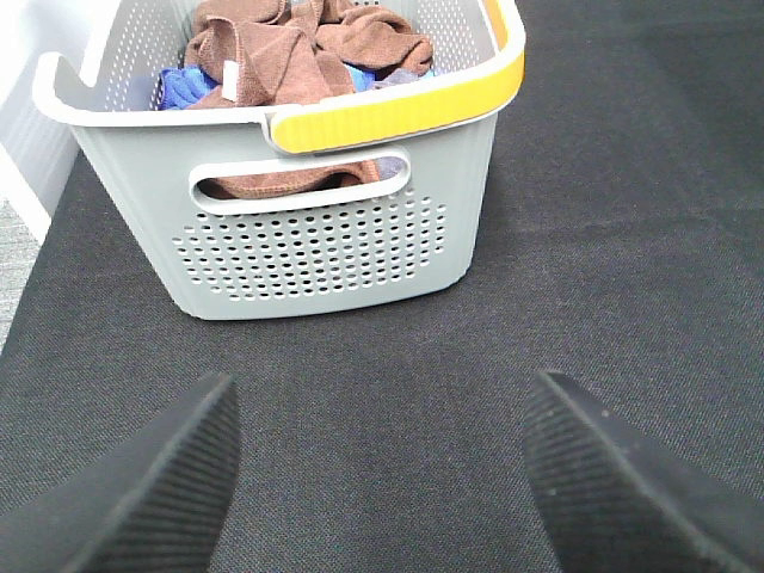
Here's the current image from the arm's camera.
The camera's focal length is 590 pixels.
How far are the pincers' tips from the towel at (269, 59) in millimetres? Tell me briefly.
Around 417 mm, I'd say.
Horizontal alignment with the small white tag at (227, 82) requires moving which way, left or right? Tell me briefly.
Left.
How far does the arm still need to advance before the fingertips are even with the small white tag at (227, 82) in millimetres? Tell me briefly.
Estimated 364 mm.
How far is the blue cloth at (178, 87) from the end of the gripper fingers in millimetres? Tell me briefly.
roughly 447 mm
